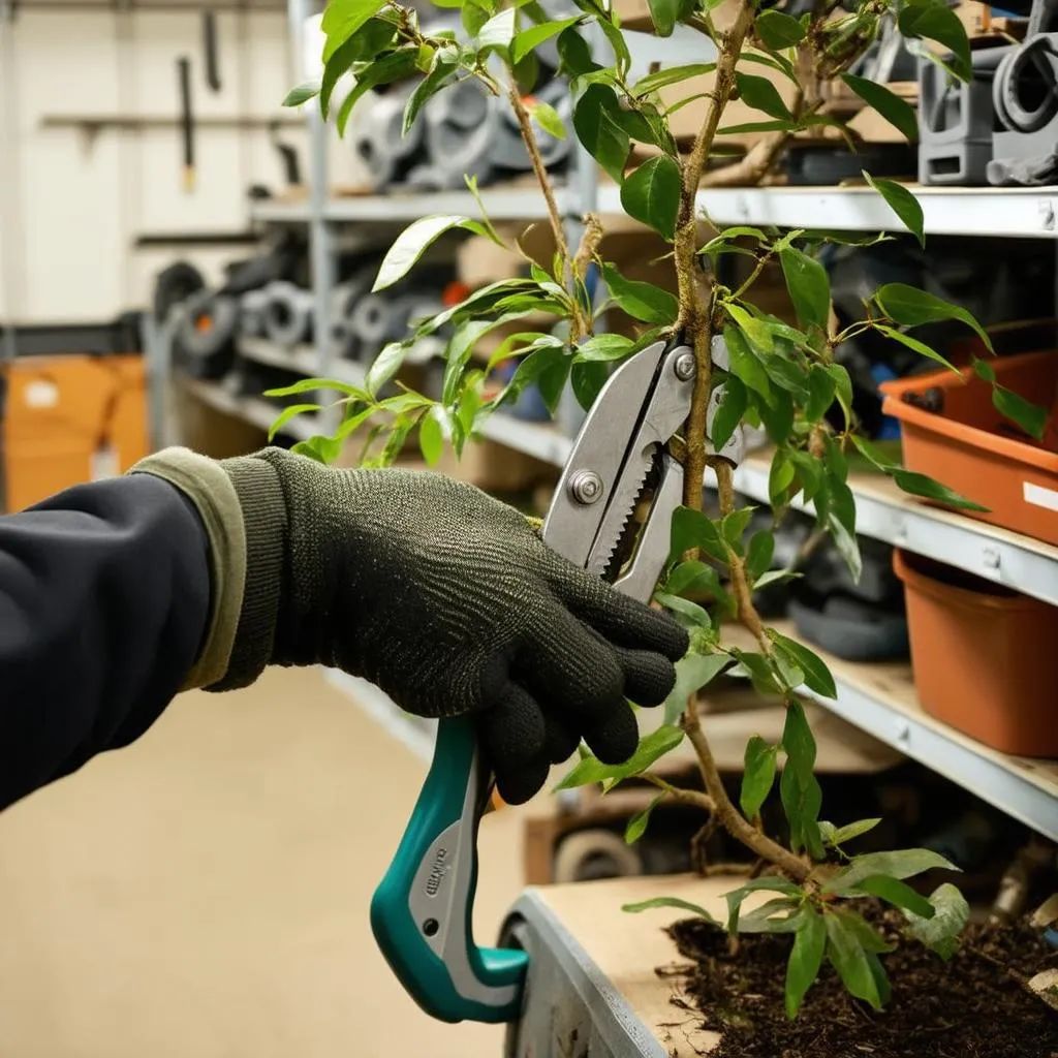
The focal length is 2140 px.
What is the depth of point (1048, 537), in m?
1.04
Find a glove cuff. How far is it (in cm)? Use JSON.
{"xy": [258, 568], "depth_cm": 87.1}
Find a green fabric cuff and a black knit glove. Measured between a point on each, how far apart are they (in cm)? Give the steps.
Green fabric cuff: pixel (221, 549), depth: about 85.9 cm
Black knit glove: pixel (444, 610), depth: about 88.0 cm
Difference in the image plane: about 9.2 cm
Depth difference = 88.0 - 85.9 = 2.1 cm
Total distance = sqrt(difference in the image plane^2 + depth difference^2) = sqrt(9.2^2 + 2.1^2) = 9.4 cm
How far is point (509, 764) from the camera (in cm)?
89.3
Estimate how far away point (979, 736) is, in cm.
112.5
